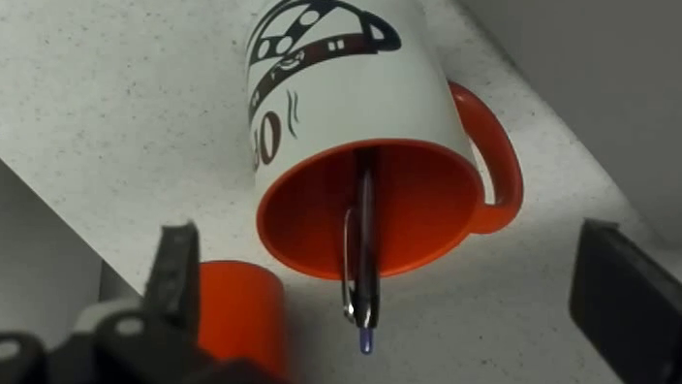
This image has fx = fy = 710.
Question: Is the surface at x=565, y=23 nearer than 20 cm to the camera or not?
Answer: no

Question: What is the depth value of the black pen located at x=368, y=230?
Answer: In camera coordinates, the black pen located at x=368, y=230 has a depth of 28.5 cm.

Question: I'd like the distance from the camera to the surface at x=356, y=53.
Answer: The image puts the surface at x=356, y=53 at a depth of 25.6 cm.

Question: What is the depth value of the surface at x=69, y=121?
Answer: The camera is separated from the surface at x=69, y=121 by 33.5 cm.

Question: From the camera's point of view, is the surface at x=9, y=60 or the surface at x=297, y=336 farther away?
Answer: For the surface at x=297, y=336 versus the surface at x=9, y=60, the deeper object is the surface at x=297, y=336.

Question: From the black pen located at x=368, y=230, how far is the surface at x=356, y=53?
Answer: A string stretched from the black pen located at x=368, y=230 to the surface at x=356, y=53 would measure 7.1 cm.

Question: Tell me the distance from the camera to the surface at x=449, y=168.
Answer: Along the camera's viewing axis, the surface at x=449, y=168 is 27.3 cm out.

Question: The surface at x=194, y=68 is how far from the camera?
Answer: Seen from the camera, the surface at x=194, y=68 lies at a depth of 32.0 cm.

